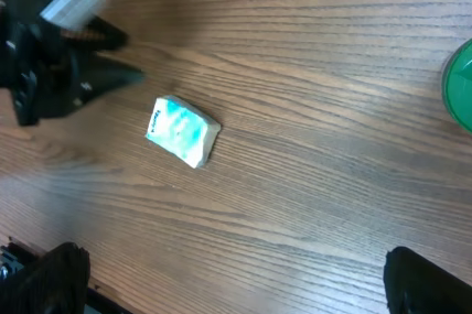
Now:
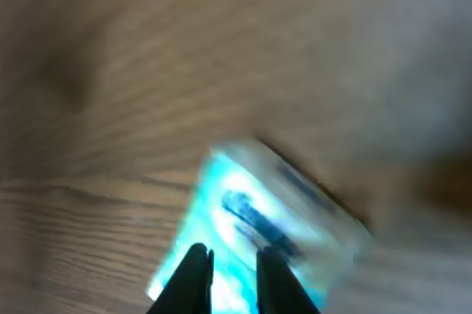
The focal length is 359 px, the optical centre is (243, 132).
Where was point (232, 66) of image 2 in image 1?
[279, 26]
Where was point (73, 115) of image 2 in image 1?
[185, 15]
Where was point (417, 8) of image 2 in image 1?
[346, 34]
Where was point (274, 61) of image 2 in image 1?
[296, 31]
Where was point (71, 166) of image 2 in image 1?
[172, 40]
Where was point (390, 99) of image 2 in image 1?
[328, 59]
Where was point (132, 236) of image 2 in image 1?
[199, 83]
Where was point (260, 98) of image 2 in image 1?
[285, 43]
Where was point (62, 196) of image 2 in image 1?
[158, 53]
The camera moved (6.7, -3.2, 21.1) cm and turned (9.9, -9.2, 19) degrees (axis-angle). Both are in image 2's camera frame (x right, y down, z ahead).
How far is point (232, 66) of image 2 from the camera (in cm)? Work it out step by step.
In image 1: (279, 26)
Lens distortion: small
Without the rotation = (279, 26) rotated by (-9.9, 9.2, -19) degrees = (309, 73)
Shift in x = 309 - 232 = 77 px
Pixels from centre = 309 - 243 = 66 px
Depth = (focal length · move right - pixels from centre · move ahead) / shift = (359 · 6.7 - 66 · 21.1) / 77 = (2405.3 - 1392.6) / 77 = 1012.7 / 77 = 13.2 cm
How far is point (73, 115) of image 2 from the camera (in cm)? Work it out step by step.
In image 1: (185, 15)
Lens distortion: small
Without the rotation = (185, 15) rotated by (-9.9, 9.2, -19) degrees = (220, 96)
Shift in x = 220 - 73 = 147 px
Pixels from centre = 220 - 243 = -23 px
Depth = (focal length · move right - pixels from centre · move ahead) / shift = (359 · 6.7 - (-23) · 21.1) / 147 = (2405.3 - (-485.3)) / 147 = 2890.6 / 147 = 19.7 cm
